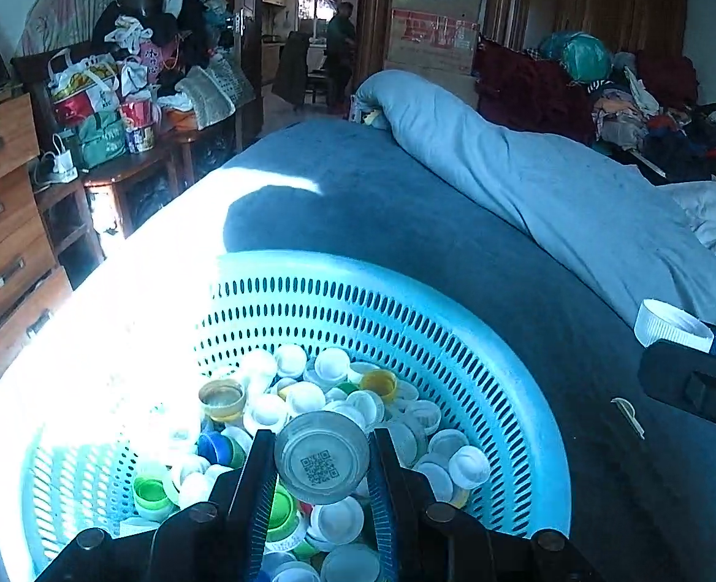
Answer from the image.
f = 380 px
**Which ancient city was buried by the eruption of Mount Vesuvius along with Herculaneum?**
Pompeii was buried by the eruption in AD 79.

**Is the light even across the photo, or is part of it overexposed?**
Overexposed on the left side

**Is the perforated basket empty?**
No, it holds many caps

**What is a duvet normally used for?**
Keeping warm in bed

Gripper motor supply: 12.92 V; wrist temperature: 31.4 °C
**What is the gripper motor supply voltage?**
The gripper motor supply voltage is 12.92 V.

**If I'm looking through this camera, how far away is point x=552, y=247? Round it.**
26 inches.

